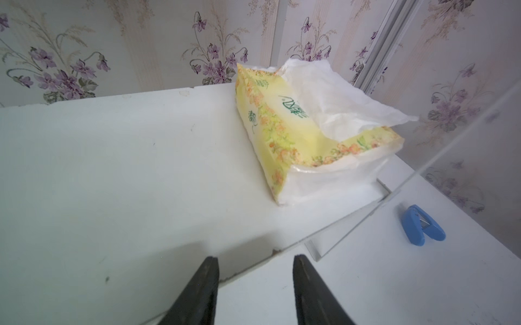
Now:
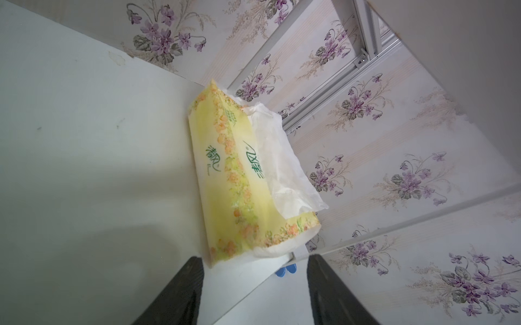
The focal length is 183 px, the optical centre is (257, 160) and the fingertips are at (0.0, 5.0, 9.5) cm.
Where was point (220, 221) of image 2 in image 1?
[265, 158]
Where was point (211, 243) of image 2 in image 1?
[270, 183]
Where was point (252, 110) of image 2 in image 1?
[283, 69]
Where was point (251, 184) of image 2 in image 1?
[286, 121]
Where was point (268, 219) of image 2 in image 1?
[316, 147]
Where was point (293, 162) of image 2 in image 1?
[351, 94]
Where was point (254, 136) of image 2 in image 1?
[291, 87]
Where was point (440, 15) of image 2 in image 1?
out of view
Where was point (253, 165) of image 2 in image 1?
[292, 109]
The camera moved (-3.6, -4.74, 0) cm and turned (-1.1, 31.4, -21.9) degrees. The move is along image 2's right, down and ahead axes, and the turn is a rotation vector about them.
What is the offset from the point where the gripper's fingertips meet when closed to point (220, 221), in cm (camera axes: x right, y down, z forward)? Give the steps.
In image 1: (265, 158)
Lens distortion: small
Corrected for the turn = (265, 158) rotated by (1.1, -31.4, 21.9) degrees = (160, 136)
Disparity in y = 136 − 221 = -85 px
Pixels from centre = 136 − 160 = -24 px
Depth = (focal length × move down − pixels from centre × move ahead) ÷ disparity = (183 × (-4.74) − (-24) × 0) ÷ (-85) = (-867.42 − 0) ÷ (-85) = -867.42 ÷ (-85) = 10.2 cm
Right of the camera ≈ -2.0 cm
Down from the camera ≈ 3.2 cm
From the fingertips = (right, down, depth) − fingertips = (-2.0, 3.2, 10.2) − (0.0, 5.0, 9.5) = (-2.0, -1.8, 0.7) cm
If I closed now, would that point be between the fingertips? maybe
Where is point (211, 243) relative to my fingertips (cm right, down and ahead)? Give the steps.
In image 1: (270, 183)
Lens distortion: small
Corrected for the turn = (270, 183) rotated by (1.1, -31.4, 21.9) degrees = (154, 165)
Disparity in y = 165 − 243 = -78 px
Pixels from centre = 165 − 160 = 5 px
Depth = (focal length × move down − pixels from centre × move ahead) ÷ disparity = (183 × (-4.74) − 5 × 0) ÷ (-78) = (-867.42 − 0) ÷ (-78) = -867.42 ÷ (-78) = 11.1 cm
Right of the camera ≈ -2.8 cm
Down from the camera ≈ 4.7 cm
From the fingertips = (right, down, depth) − fingertips = (-2.8, 4.7, 11.1) − (0.0, 5.0, 9.5) = (-2.8, -0.3, 1.6) cm
If I closed now, would that point be between the fingertips? no
